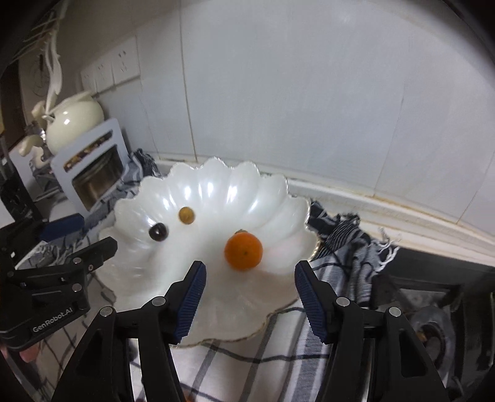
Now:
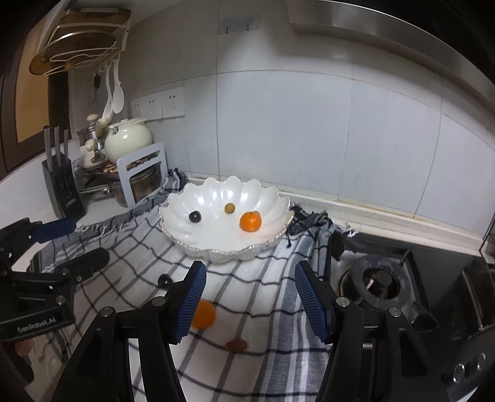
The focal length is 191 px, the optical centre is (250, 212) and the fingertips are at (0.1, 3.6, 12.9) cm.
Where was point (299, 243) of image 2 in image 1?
[323, 277]
